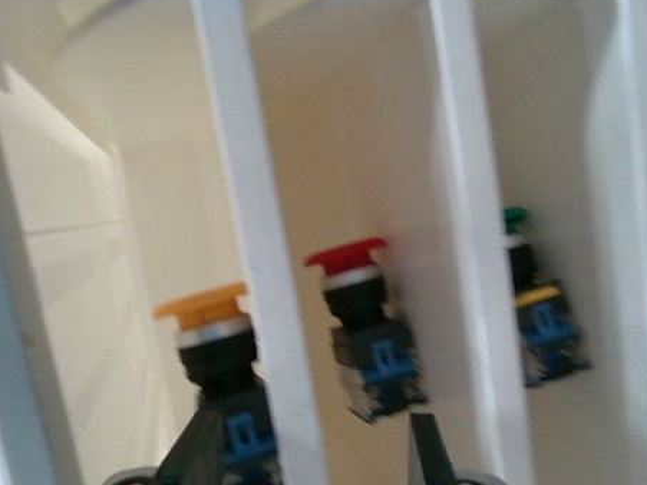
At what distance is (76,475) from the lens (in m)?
0.144

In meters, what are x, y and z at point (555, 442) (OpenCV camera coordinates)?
(0.107, 0.092, 0.249)

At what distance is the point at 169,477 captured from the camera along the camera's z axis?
0.403 feet

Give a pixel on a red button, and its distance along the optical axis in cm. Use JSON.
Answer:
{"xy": [346, 259], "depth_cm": 24.8}

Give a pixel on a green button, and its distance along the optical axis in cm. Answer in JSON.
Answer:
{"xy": [515, 214], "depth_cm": 25.1}

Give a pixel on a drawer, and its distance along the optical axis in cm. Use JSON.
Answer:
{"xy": [260, 214], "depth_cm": 14.5}

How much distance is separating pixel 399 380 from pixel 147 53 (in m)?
0.163

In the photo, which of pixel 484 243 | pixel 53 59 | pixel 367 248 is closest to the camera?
pixel 484 243

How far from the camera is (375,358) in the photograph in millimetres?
240

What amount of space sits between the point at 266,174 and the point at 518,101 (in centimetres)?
14.2

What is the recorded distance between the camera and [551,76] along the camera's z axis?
0.706 feet

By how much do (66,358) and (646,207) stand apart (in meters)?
0.205

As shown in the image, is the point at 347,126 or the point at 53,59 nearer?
the point at 53,59

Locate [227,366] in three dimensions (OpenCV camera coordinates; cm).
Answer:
(-3.4, 4.4, 19.7)

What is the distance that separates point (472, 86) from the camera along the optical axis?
160 mm

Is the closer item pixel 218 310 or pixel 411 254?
pixel 218 310

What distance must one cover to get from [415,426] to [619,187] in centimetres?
11.6

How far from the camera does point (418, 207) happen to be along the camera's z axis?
8.02 inches

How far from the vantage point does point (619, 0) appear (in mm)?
175

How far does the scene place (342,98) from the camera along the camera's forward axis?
0.820 ft
